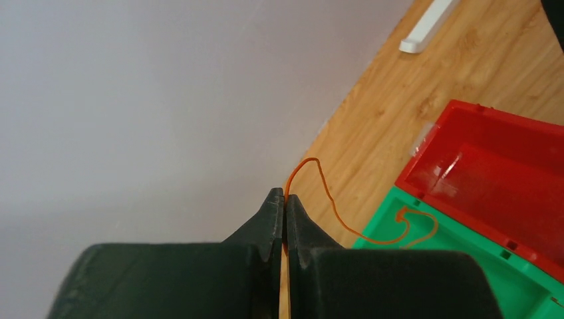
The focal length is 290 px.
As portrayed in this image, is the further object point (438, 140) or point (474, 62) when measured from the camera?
point (474, 62)

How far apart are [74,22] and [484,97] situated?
0.496m

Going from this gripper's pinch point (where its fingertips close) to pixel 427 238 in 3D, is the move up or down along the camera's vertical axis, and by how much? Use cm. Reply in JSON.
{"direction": "down", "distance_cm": 7.8}

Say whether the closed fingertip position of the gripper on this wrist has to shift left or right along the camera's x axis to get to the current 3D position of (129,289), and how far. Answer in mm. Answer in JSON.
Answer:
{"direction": "left", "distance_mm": 17}

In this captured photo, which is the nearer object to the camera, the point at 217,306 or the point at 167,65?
the point at 217,306

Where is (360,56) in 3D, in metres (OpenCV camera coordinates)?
(0.131, -0.189, 0.513)

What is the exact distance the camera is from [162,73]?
0.362 metres

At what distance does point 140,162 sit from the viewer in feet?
1.315

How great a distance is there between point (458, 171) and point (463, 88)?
0.125 m

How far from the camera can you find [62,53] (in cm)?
30.3

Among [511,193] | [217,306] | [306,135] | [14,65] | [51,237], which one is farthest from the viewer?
[306,135]

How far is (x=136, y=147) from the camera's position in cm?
38.8

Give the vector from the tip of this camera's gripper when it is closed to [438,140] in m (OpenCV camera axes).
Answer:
(0.177, -0.044, 0.184)

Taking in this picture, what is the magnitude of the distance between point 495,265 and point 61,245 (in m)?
0.548

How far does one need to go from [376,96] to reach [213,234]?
1.265ft

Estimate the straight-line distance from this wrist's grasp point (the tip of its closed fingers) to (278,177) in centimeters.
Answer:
40.2

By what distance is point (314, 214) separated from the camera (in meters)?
0.490

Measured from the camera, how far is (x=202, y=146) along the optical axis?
0.439m

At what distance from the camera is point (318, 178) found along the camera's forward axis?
1.684 ft

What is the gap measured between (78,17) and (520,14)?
1.791 feet

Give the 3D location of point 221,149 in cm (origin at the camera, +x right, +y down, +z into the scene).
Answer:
(-10.4, -2.1, 45.9)

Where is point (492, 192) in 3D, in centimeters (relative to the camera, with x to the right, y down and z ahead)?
(24.1, 3.5, 33.3)

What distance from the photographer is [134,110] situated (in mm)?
365

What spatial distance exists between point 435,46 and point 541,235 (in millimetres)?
306

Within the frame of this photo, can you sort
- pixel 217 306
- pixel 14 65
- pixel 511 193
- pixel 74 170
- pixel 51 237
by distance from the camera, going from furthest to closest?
pixel 51 237
pixel 74 170
pixel 511 193
pixel 14 65
pixel 217 306

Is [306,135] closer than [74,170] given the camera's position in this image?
No

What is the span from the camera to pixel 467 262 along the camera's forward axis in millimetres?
34
